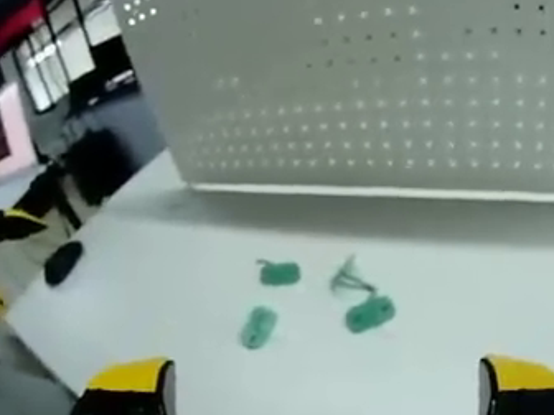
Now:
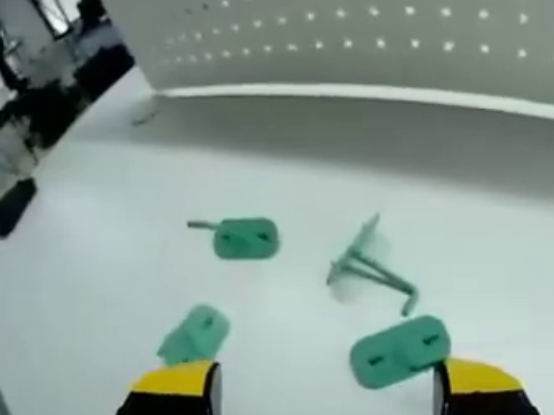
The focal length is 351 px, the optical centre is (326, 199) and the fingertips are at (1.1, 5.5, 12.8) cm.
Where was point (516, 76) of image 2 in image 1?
[441, 175]
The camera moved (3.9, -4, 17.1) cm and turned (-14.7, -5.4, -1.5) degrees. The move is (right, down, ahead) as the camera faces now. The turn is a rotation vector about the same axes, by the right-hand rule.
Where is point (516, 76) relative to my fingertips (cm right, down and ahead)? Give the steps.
Same point in image 1: (441, 175)
Lens distortion: too large to triangulate
Depth by eye ~ 20.5 cm
Right of the camera ~ 13.1 cm
Down from the camera ~ -8.5 cm
Offset = (right, down, depth) - fingertips = (13.1, -8.5, 20.5) - (1.1, 5.5, 12.8) = (12.0, -14.0, 7.7) cm
Would the fingertips close on that exact spot? no
